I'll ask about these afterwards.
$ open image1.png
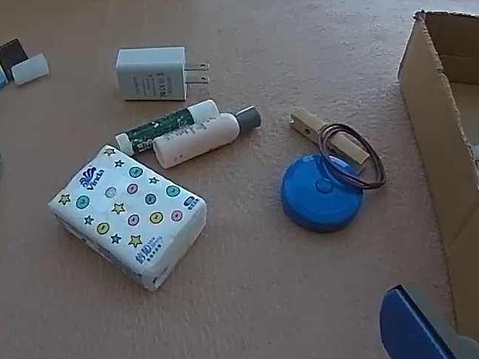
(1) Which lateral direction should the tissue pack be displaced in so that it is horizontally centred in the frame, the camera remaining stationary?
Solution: right
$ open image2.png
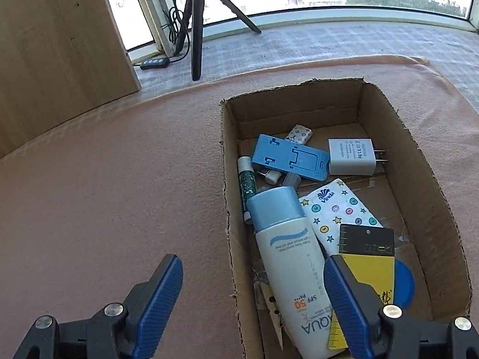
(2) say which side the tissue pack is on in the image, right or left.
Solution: right
